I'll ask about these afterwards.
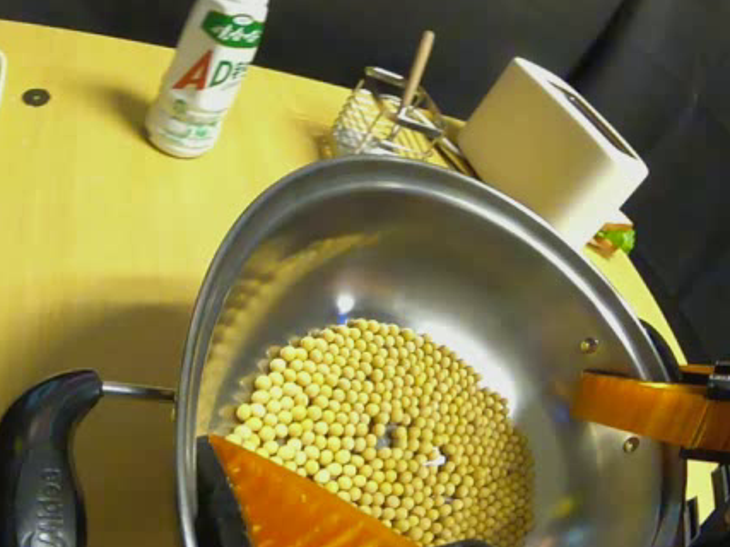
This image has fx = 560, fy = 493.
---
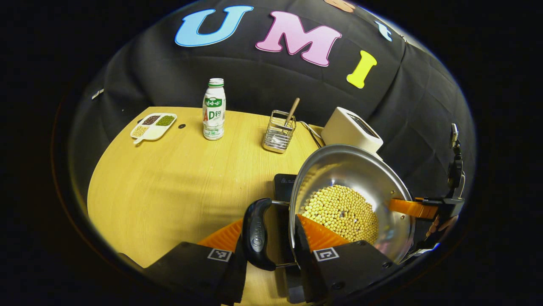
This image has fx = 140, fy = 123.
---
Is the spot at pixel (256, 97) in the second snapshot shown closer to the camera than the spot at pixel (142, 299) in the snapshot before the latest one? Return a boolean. false
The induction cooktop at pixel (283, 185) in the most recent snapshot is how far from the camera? 26.3 centimetres
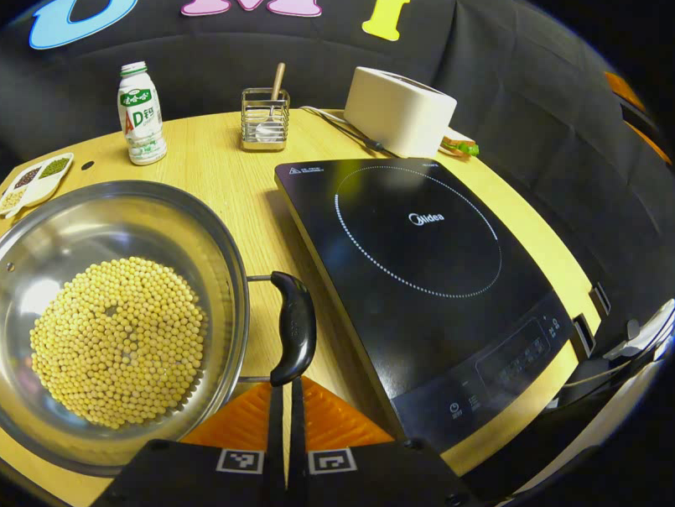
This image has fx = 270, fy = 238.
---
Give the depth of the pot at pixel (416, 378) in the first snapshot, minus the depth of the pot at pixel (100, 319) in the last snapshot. 12.0 centimetres
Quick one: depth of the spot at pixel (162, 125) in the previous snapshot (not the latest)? 34.9 centimetres
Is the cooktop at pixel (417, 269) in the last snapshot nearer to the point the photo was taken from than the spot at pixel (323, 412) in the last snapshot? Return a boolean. false
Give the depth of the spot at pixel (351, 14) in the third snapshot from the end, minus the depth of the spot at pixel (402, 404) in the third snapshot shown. 56.8 centimetres
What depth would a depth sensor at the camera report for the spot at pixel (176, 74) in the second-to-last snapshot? 39.5 centimetres
